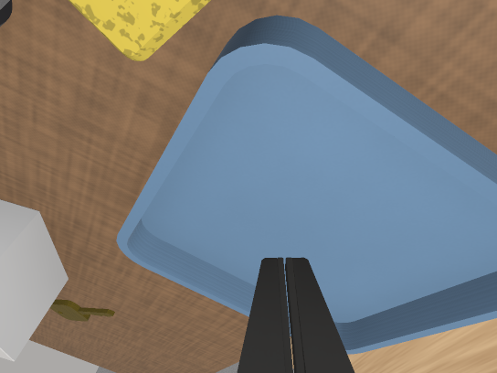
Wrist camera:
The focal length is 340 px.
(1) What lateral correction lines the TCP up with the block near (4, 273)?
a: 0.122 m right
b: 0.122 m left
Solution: b: 0.122 m left
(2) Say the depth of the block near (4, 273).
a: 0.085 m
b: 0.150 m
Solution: b: 0.150 m
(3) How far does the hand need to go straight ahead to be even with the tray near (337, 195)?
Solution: 0.007 m
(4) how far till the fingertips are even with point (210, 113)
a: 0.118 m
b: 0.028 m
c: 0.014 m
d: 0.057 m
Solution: c: 0.014 m
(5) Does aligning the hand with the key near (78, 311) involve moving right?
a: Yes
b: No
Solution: b: No
